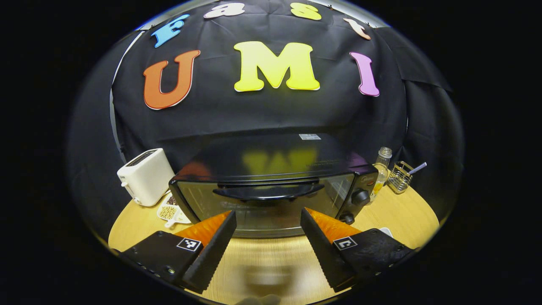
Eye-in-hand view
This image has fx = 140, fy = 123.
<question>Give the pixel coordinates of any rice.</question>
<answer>No rice visible.</answer>
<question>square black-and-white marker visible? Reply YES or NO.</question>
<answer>YES.</answer>
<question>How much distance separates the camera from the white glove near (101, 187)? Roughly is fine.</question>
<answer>Not in view.</answer>
